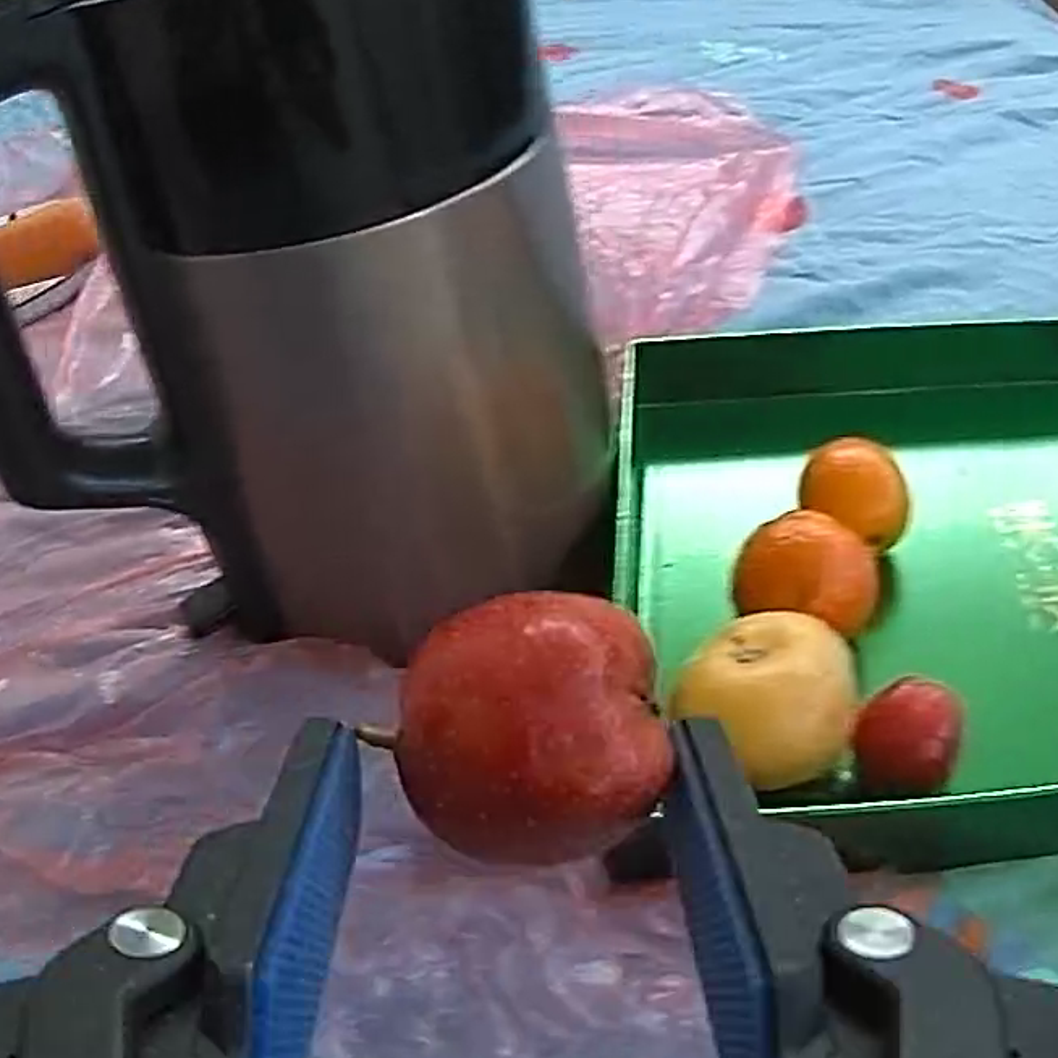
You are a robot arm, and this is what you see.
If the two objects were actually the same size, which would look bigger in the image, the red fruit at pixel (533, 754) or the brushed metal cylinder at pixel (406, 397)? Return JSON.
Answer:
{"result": "the red fruit"}
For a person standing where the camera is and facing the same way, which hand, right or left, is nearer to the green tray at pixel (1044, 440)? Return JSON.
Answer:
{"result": "right"}
